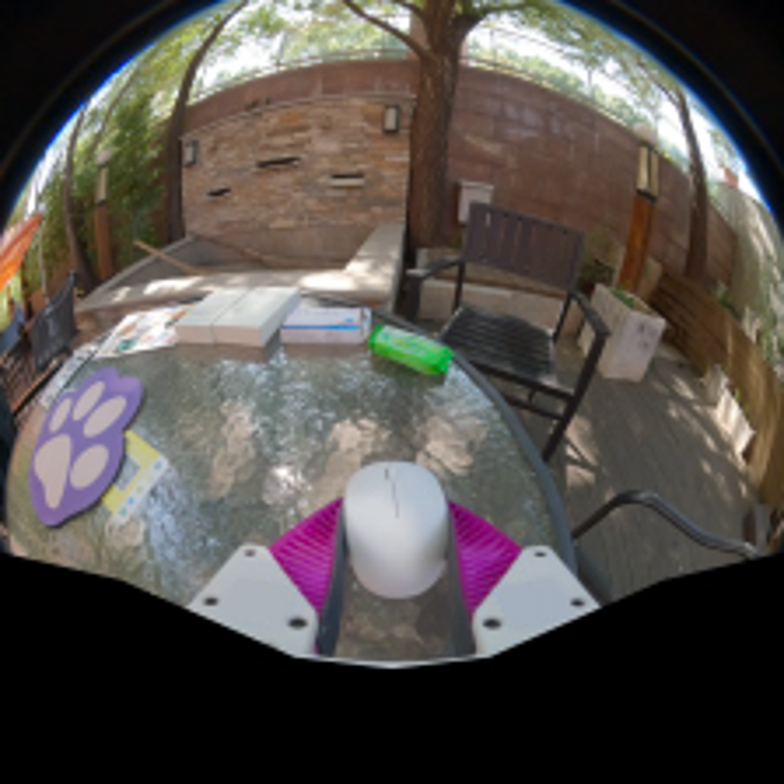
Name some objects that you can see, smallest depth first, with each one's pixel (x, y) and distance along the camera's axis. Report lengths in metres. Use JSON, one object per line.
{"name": "green bottle", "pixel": [421, 355], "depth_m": 0.322}
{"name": "white box", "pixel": [197, 323], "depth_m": 0.338}
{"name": "white box", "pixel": [257, 316], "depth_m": 0.352}
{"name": "white box", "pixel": [302, 323], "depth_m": 0.355}
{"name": "black metal chair", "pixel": [502, 348], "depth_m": 0.974}
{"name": "white planter box", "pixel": [635, 330], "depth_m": 1.423}

